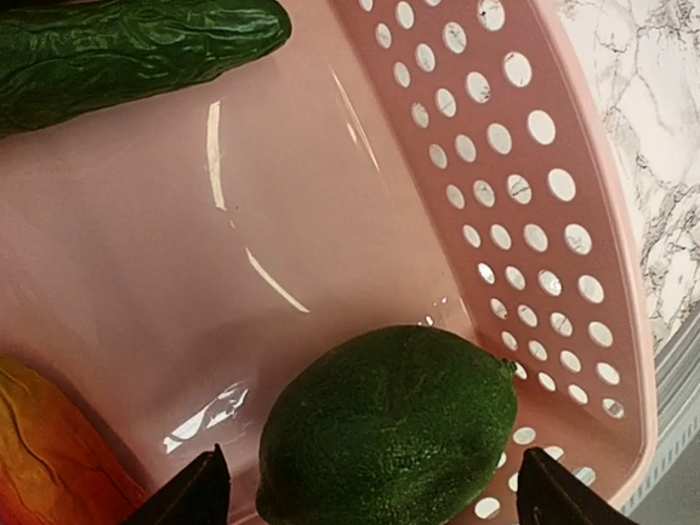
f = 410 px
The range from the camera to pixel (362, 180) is 14.5 cm.
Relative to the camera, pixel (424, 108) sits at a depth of 12.4 cm.
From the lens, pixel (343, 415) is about 9.8 cm away.
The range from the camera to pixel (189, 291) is 13.1 cm.
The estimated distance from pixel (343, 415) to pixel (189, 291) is 6.8 cm.
